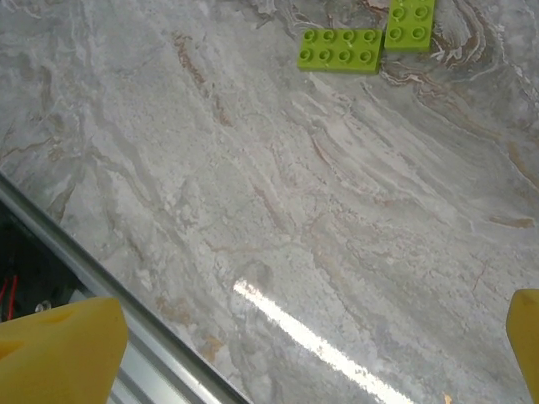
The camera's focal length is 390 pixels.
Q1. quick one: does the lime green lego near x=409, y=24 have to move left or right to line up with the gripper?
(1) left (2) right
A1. (1)

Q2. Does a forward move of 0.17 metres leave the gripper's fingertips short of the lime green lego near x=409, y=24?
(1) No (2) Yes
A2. (2)

